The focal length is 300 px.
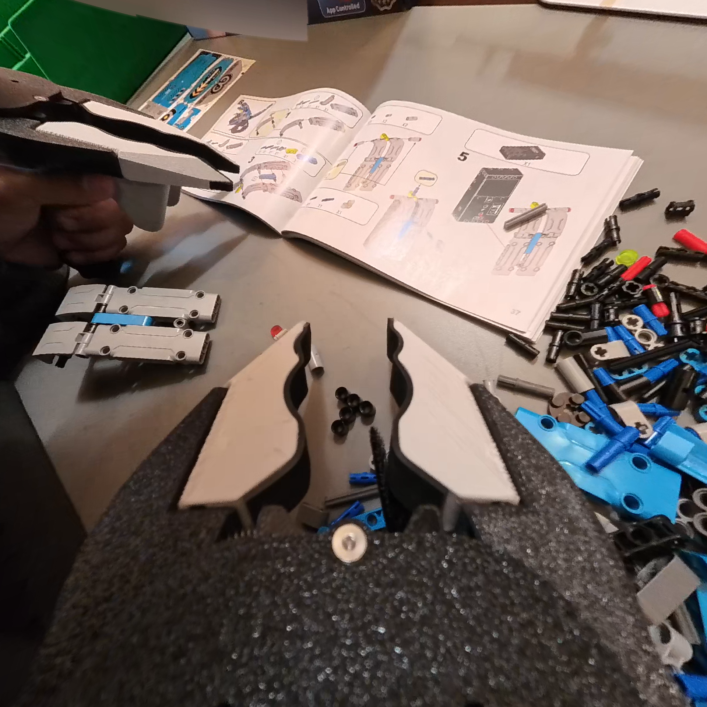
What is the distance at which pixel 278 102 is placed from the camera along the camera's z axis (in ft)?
0.937

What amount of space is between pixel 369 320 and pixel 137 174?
0.174m

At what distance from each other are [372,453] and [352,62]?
35.4 centimetres

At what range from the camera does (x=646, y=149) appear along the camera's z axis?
167mm

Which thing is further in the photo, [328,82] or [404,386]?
[328,82]

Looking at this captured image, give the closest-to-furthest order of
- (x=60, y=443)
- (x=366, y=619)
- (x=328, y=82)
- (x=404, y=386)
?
1. (x=366, y=619)
2. (x=404, y=386)
3. (x=60, y=443)
4. (x=328, y=82)

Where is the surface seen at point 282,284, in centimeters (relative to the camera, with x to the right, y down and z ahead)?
(-5.0, -4.9, 21.1)

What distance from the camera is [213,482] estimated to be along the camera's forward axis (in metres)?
0.065

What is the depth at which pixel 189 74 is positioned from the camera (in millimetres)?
377

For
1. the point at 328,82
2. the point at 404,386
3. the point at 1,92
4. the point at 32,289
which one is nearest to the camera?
the point at 404,386

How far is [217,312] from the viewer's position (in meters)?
0.215

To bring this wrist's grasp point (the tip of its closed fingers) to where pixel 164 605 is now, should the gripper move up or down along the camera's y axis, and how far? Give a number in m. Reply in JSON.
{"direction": "down", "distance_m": 0.053}

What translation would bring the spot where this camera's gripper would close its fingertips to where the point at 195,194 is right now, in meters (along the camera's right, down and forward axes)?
(-0.144, -0.130, 0.119)

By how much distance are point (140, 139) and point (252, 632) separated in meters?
0.293

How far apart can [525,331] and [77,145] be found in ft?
0.873

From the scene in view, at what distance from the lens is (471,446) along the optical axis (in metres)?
0.073

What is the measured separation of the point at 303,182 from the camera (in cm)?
22.9

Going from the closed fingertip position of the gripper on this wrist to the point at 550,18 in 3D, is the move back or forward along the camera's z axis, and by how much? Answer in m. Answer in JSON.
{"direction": "forward", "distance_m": 0.074}

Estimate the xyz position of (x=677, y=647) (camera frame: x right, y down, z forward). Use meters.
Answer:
(0.098, 0.089, 0.090)

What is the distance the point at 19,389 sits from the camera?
0.250 meters

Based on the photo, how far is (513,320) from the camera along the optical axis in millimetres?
151

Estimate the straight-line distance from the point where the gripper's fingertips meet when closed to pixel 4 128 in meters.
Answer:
0.214

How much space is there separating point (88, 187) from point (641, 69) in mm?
358

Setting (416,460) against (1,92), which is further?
(1,92)

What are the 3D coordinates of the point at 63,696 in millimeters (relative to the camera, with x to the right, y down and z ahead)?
(-36, 43, 37)

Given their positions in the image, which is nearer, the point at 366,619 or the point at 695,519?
the point at 366,619

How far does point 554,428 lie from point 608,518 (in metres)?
0.035
